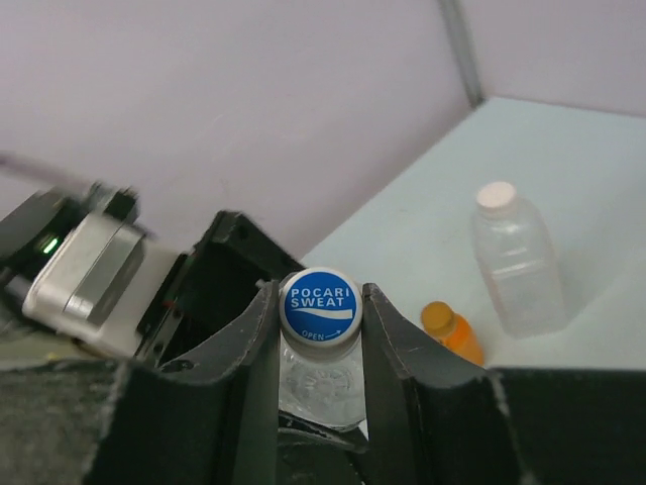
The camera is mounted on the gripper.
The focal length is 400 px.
the white cap @ [497, 196] camera range (cm) = 40
the small orange bottle @ [445, 325] depth (from camera) (cm) = 47
width across the large bottle @ [512, 243] (cm) = 8
the blue-edged label @ [333, 295] depth from viewpoint (cm) = 13
